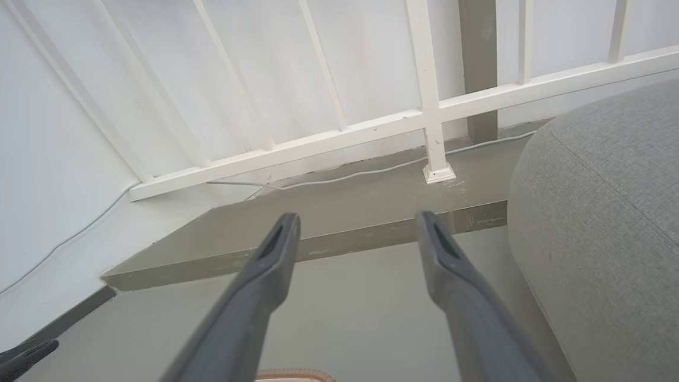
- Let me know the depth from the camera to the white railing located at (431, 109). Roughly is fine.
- 636 mm
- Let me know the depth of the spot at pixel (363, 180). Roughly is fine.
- 831 mm
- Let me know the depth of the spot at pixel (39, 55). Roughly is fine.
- 643 mm
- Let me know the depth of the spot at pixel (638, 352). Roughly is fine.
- 194 mm
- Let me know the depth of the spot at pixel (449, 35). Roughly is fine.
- 787 mm
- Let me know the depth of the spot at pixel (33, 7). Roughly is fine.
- 609 mm
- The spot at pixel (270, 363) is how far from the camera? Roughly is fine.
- 539 mm
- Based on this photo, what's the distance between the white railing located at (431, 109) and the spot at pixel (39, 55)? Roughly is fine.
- 890 mm
